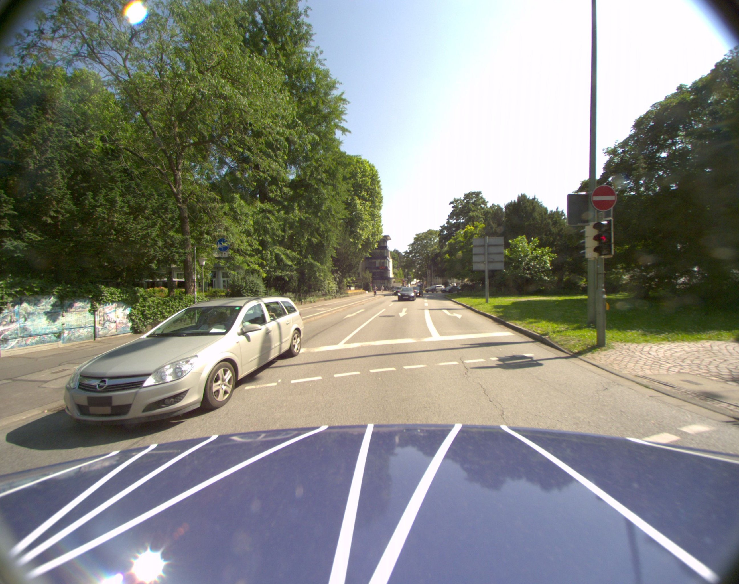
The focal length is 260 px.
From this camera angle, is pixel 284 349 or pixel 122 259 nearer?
pixel 284 349

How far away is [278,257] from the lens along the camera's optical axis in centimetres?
2093

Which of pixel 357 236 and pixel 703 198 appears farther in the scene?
pixel 357 236

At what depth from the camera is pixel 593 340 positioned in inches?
284

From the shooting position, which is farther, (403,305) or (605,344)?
(403,305)

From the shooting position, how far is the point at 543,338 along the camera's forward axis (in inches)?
312

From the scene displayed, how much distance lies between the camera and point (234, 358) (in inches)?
154

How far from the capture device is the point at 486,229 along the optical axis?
32.6 meters

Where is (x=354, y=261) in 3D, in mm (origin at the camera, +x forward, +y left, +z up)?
(34021, 2180, 4314)

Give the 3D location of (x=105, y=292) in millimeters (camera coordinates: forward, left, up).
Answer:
(8374, 8552, 63)

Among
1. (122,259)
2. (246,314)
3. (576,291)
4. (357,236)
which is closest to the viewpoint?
(246,314)

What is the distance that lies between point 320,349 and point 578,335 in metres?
7.91

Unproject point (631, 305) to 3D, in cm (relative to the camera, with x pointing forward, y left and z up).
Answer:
(1431, -1437, -61)

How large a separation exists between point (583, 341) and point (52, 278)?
50.8 ft

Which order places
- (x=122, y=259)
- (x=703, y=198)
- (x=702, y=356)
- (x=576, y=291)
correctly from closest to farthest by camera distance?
(x=702, y=356) → (x=122, y=259) → (x=703, y=198) → (x=576, y=291)

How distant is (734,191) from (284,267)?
24.8m

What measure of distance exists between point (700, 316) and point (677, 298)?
10.3m

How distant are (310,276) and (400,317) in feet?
38.5

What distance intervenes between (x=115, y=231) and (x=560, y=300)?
986 inches

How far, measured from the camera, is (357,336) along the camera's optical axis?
9252 millimetres

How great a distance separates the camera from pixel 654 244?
11503 millimetres

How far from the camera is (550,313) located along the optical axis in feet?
42.4

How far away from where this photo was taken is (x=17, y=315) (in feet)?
21.2
